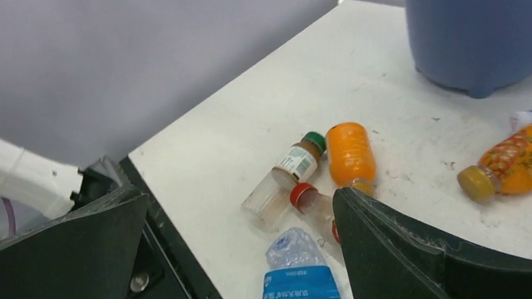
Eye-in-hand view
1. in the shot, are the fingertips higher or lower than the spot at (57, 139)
Lower.
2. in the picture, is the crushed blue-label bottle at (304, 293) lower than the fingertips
Yes.
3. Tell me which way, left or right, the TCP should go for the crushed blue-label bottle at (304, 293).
Right.
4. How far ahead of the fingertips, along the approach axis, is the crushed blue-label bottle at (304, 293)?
Approx. 1.7 inches.
